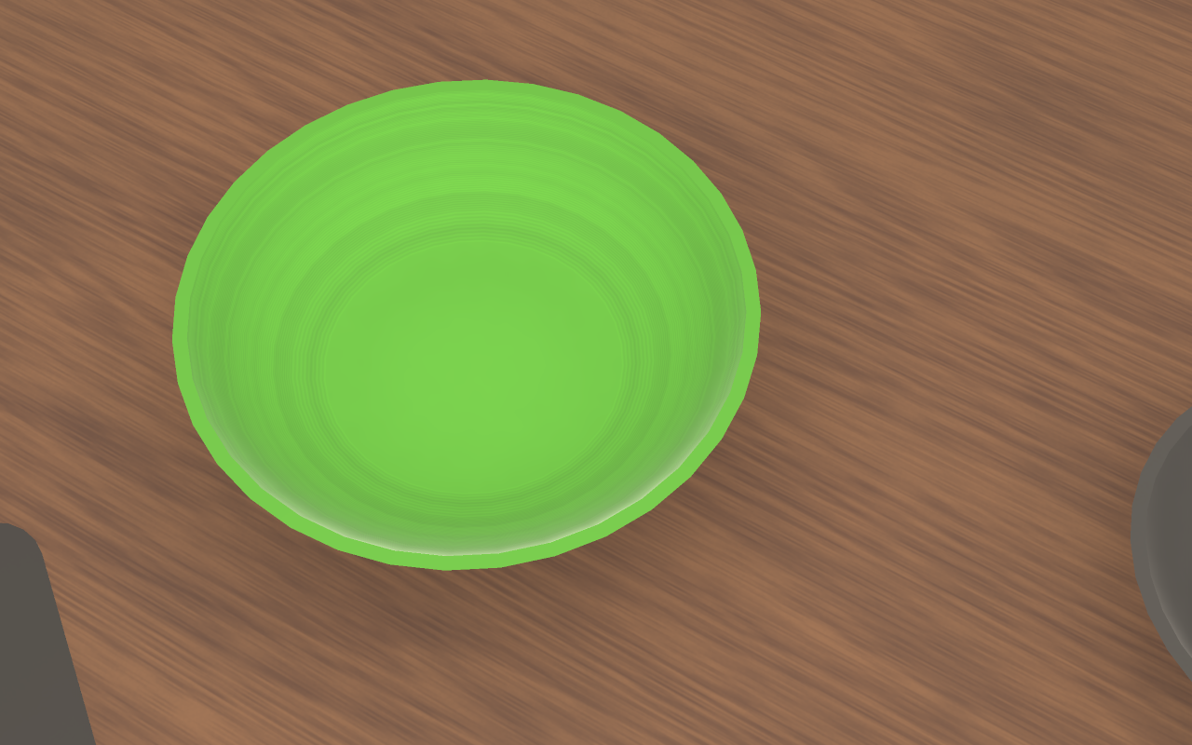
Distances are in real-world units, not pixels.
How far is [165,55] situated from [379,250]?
0.276 ft

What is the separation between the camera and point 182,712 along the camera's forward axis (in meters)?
0.362

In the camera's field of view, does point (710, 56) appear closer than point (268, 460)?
No

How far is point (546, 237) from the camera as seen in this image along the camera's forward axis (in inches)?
16.34

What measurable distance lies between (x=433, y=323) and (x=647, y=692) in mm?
96

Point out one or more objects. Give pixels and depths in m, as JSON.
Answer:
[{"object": "bowl", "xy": [466, 325], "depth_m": 0.404}]

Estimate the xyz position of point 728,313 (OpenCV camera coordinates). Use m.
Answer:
(0.028, -0.012, 0.386)

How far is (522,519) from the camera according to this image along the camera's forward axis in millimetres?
374

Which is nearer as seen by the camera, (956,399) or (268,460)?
(268,460)

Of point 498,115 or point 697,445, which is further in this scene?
point 498,115

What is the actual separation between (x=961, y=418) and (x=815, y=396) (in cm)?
3.1

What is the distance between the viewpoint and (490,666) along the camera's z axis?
1.203 ft

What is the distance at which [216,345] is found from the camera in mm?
385

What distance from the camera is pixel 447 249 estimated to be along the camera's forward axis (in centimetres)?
41.5

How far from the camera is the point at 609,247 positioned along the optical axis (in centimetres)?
41.1

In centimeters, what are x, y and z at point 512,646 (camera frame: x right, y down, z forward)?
(-1.7, 5.5, 36.9)

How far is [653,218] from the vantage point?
0.406 meters

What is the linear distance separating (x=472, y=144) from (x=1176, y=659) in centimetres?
18.5
